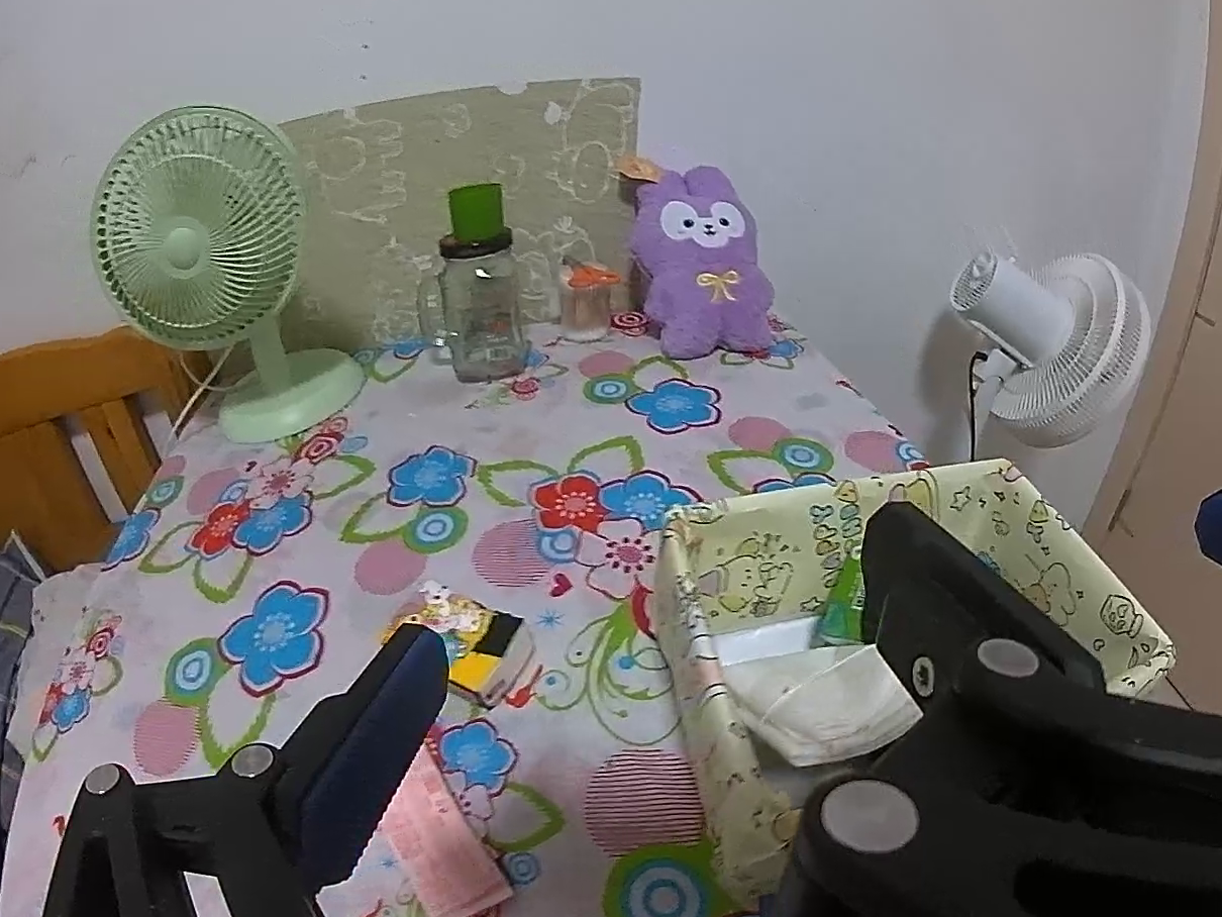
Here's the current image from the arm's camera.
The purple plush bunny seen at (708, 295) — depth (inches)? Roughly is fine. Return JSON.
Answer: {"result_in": 24}
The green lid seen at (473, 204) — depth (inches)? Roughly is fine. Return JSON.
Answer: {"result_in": 20}
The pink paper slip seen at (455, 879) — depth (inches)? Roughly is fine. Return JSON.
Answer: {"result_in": 8}
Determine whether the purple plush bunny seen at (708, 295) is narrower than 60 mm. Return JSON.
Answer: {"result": false}
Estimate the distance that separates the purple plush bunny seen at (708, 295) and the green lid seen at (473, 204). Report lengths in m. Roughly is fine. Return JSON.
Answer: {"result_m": 0.25}
